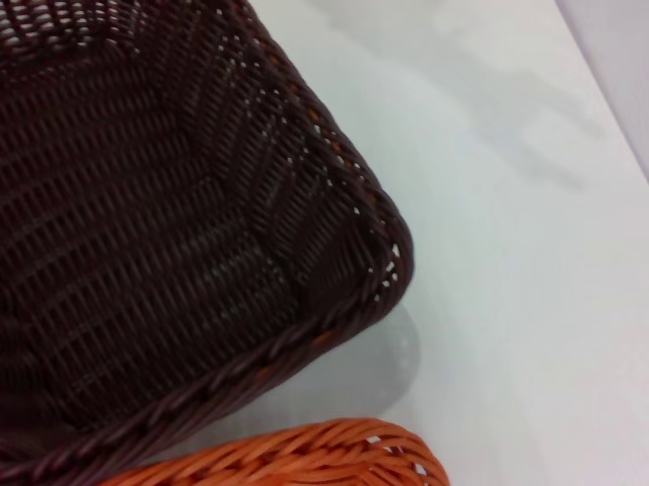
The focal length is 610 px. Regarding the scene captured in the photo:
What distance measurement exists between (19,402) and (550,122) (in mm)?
407

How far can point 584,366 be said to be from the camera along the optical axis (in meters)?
0.377

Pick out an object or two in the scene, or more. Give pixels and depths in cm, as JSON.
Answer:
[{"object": "brown basket", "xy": [152, 201], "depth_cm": 35.7}]

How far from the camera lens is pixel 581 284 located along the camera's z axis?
0.409 meters

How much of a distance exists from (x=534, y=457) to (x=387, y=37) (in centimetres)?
32.4

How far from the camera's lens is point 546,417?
0.353 metres

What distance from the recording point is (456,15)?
0.523 metres

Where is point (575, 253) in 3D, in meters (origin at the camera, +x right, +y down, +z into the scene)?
(0.166, 0.006, 0.421)

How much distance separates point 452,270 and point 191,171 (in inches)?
6.86

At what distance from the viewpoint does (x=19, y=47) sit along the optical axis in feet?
1.278

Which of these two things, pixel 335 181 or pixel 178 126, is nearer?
pixel 335 181

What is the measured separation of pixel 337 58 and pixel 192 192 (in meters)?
0.170

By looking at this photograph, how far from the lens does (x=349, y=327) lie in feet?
0.791

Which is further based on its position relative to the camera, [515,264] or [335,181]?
[515,264]

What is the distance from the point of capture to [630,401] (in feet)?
1.219

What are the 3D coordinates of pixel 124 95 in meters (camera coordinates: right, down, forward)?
(-0.131, -0.095, 0.393)

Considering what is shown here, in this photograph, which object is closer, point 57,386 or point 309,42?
point 57,386

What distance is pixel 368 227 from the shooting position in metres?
0.280
